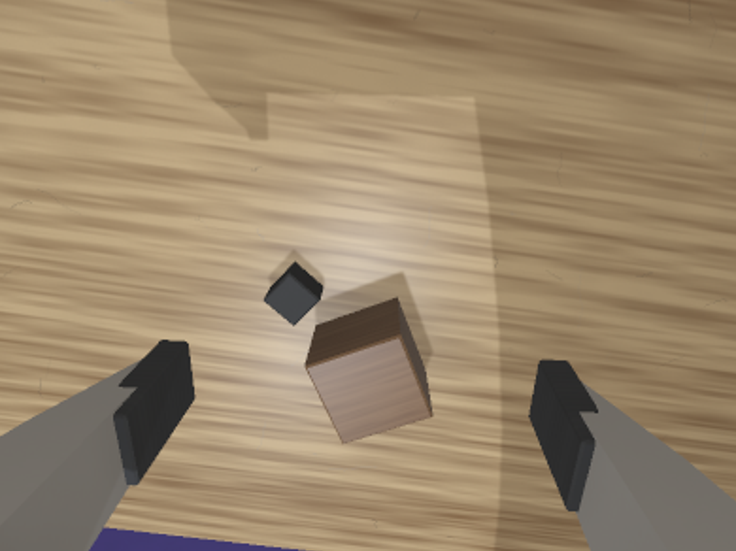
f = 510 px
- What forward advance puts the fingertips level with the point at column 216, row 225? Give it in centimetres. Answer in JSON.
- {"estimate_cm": 13}
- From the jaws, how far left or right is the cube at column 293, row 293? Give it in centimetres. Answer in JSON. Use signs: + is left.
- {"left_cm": 4}
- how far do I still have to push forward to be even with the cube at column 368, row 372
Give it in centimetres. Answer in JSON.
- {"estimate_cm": 9}
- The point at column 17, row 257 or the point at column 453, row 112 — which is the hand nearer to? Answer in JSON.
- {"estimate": "point at column 453, row 112"}
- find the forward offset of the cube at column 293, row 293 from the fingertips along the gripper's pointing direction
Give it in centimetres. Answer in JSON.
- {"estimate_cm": 11}
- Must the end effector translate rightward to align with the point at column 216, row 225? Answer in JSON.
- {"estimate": false}
